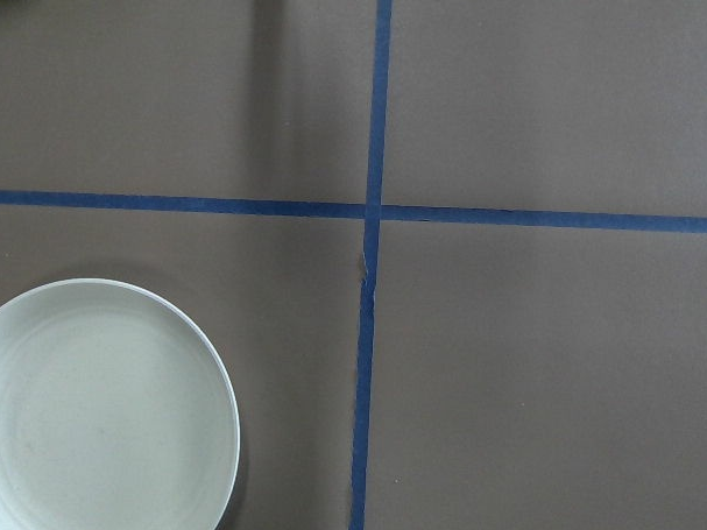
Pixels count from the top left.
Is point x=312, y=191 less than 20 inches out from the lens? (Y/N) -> Y
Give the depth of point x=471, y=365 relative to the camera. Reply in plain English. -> The range from the camera to point x=471, y=365 is 13.9 inches.
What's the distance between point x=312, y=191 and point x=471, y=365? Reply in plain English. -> Measured point to point, point x=312, y=191 and point x=471, y=365 are 6.2 inches apart.
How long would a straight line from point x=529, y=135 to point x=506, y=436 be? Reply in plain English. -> The straight-line distance between point x=529, y=135 and point x=506, y=436 is 7.8 inches.
